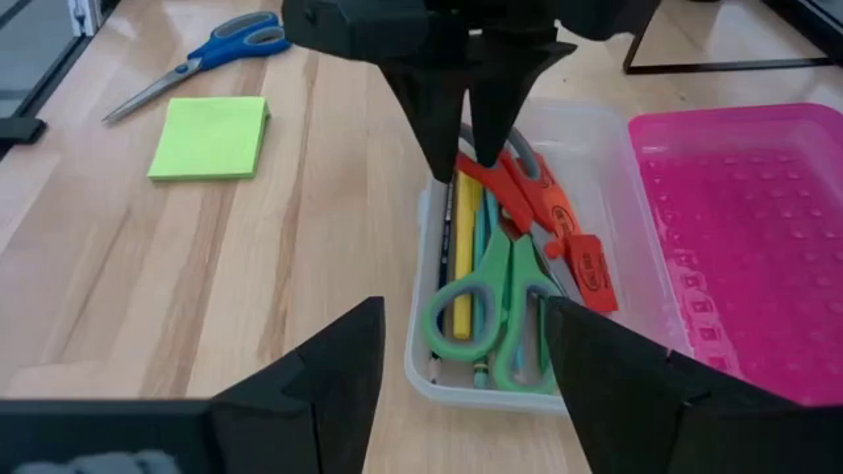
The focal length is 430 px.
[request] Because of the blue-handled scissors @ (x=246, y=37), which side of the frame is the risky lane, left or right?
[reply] left
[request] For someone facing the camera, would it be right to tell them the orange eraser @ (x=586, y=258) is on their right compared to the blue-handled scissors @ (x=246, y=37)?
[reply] no
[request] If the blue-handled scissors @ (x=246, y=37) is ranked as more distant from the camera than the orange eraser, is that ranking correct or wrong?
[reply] correct
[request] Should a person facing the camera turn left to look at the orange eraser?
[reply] yes
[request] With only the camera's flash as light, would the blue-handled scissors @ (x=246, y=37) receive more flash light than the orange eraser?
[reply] no
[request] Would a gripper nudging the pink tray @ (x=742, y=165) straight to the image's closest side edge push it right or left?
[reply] right
